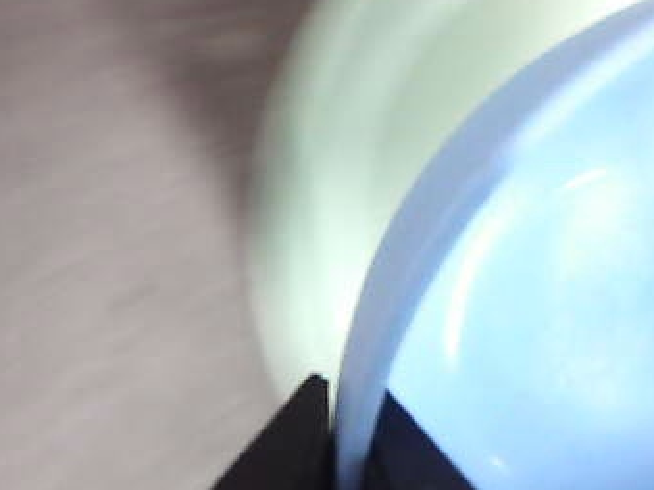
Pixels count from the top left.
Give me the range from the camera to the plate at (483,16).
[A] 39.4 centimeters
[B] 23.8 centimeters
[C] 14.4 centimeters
B
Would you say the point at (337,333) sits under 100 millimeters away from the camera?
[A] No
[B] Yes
A
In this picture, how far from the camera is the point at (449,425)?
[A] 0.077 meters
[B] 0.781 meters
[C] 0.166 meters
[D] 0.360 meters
C
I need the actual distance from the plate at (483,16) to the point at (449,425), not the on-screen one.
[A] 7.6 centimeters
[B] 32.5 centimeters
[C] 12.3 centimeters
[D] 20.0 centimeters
C
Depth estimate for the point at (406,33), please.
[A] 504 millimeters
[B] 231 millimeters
B
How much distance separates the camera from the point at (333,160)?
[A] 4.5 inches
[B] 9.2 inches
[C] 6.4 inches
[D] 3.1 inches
B
